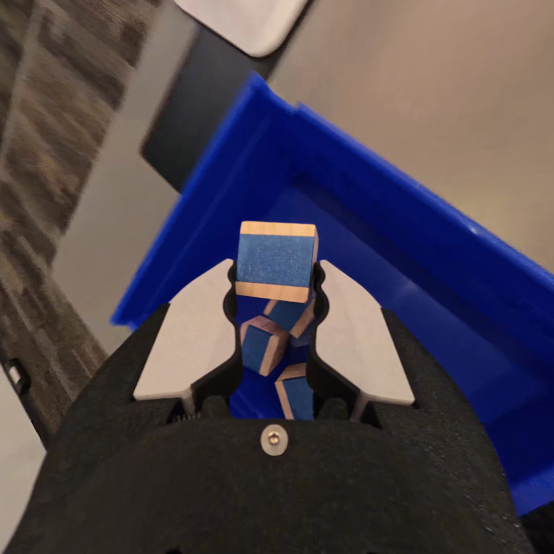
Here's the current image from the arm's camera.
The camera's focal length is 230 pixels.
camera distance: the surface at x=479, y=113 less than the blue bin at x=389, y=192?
No
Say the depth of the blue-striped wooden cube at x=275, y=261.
Approximately 0.119 metres
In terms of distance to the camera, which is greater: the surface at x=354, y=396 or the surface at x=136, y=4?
The surface at x=136, y=4
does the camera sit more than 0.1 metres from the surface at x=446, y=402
No
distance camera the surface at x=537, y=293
Approximately 0.105 metres
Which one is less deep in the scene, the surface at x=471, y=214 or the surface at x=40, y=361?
The surface at x=471, y=214
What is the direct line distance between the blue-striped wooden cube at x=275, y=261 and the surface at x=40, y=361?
Approximately 2.624 metres
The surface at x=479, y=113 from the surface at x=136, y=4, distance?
Approximately 1.883 metres
